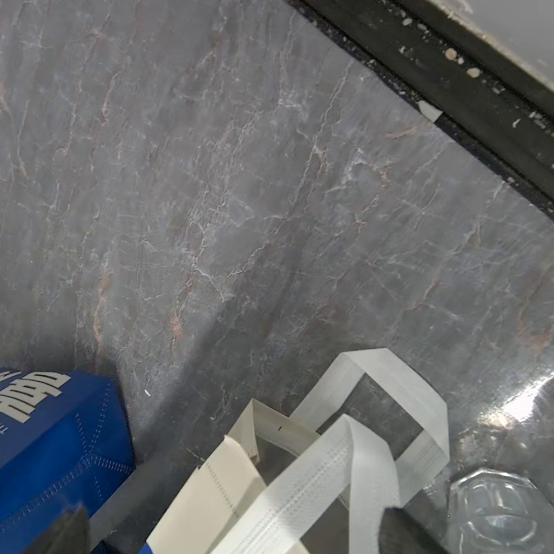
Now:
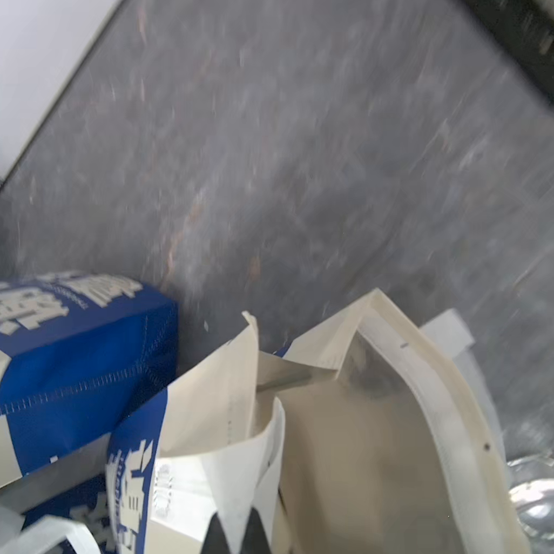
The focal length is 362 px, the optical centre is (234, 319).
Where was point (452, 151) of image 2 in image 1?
[331, 171]
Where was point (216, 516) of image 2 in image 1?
moved
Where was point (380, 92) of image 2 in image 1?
[246, 121]
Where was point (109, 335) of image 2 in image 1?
[37, 451]
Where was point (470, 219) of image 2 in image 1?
[366, 239]
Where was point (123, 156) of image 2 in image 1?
[24, 237]
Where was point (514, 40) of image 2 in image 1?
[364, 35]
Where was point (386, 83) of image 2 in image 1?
[249, 110]
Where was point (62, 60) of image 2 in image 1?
out of view
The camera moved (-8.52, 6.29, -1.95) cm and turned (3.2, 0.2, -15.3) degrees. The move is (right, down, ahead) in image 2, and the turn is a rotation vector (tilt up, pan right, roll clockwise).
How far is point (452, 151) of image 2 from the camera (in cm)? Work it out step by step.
In image 1: (331, 171)
Lens distortion: small, but non-square pixels can throw off triangulation
Depth ≈ 30.1 cm
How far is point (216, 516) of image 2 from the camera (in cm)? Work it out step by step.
In image 1: it moved, so can't triangulate
Depth ≈ 8.6 cm
